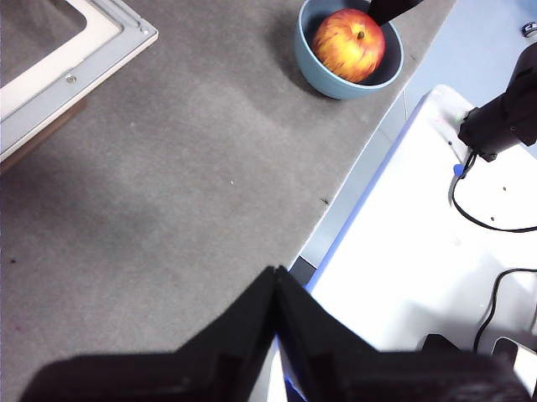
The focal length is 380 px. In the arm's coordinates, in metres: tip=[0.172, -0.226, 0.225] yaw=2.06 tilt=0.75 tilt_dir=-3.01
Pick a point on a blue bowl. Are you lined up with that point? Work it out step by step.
Blue bowl: at (323, 79)
Where the gripper would land if lowered straight down: (198, 318)
Offset right in the image ~ 0.106 m
Offset up in the image ~ 0.228 m
Image right, in the arm's axes = (cos(yaw), sin(yaw)) = (cos(2.06), sin(2.06)) = (-0.470, 0.883)
Image up, in the arm's axes = (-sin(yaw), cos(yaw)) = (-0.883, -0.470)
Move = offset right * image right + offset up * image up = 0.106 * (-0.470, 0.883) + 0.228 * (-0.883, -0.470) = (-0.251, -0.014) m
Goal = tip + move = (0.172, -0.226) + (-0.251, -0.014) = (-0.079, -0.240) m
Length of the move = sqrt((-0.251)**2 + (-0.014)**2) = 0.251 m
Lined up (within 0.02 m)? 0.251 >= 0.02, so no
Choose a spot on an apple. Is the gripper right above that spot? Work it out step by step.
Apple: at (349, 45)
Where the gripper would land if lowered straight down: (198, 318)
Offset right in the image ~ 0.125 m
Offset up in the image ~ 0.256 m
Image right, in the arm's axes = (cos(yaw), sin(yaw)) = (cos(2.06), sin(2.06)) = (-0.470, 0.883)
Image up, in the arm's axes = (-sin(yaw), cos(yaw)) = (-0.883, -0.470)
Move = offset right * image right + offset up * image up = 0.125 * (-0.470, 0.883) + 0.256 * (-0.883, -0.470) = (-0.285, -0.010) m
Goal = tip + move = (0.172, -0.226) + (-0.285, -0.010) = (-0.113, -0.236) m
Length of the move = sqrt((-0.285)**2 + (-0.010)**2) = 0.285 m
Lined up (within 0.02 m)? 0.285 >= 0.02, so no
